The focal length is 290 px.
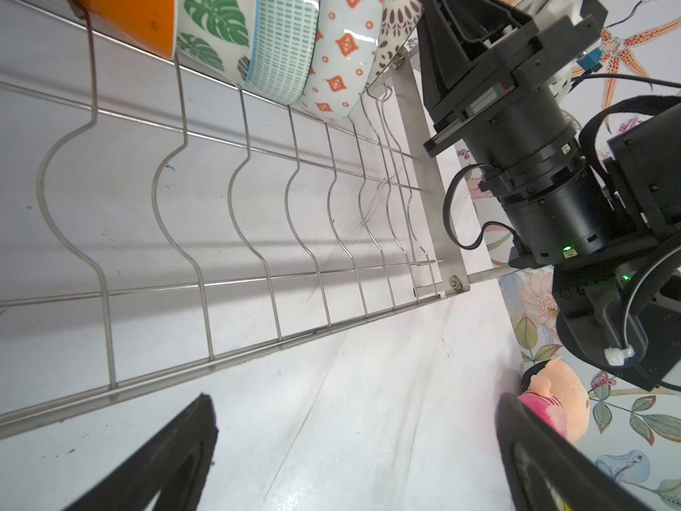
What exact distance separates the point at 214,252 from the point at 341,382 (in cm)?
14.2

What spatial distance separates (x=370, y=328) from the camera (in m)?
0.285

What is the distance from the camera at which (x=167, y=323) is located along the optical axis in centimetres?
17.5

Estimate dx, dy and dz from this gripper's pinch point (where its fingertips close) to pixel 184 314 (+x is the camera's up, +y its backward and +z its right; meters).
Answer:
(0.015, -0.086, -0.099)

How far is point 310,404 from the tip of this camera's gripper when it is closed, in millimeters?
144

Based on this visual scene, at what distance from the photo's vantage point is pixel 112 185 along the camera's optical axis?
0.561ft

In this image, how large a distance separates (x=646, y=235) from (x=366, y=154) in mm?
256

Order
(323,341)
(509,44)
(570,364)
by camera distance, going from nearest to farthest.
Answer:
(509,44)
(323,341)
(570,364)

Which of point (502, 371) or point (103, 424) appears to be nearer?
point (103, 424)

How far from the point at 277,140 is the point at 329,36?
105mm

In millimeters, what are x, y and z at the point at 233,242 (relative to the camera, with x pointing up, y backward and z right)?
(9, -210, -75)

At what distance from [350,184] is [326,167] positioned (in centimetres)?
3.6

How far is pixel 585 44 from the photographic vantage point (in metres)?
0.145

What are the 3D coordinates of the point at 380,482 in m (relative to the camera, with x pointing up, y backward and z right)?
(-0.183, -0.250, 0.035)

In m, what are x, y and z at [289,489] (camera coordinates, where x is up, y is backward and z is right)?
(-0.148, -0.200, -0.034)

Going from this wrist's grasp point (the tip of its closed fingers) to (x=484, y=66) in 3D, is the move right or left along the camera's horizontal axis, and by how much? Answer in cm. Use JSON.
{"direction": "right", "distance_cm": 7.4}

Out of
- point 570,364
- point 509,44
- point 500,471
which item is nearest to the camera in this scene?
point 509,44

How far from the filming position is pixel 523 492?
0.079 meters

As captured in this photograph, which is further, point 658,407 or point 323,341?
point 658,407

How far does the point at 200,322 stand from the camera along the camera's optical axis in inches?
7.34

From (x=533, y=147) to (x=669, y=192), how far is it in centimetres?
7.1

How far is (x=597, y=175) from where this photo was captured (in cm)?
18.7

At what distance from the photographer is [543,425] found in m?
0.075

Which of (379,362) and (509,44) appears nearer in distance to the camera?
(509,44)

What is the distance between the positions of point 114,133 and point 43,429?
0.475 feet

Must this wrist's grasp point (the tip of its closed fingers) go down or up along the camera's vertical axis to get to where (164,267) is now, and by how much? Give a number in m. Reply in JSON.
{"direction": "up", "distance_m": 0.042}

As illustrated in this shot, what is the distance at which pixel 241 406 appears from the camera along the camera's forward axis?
192mm
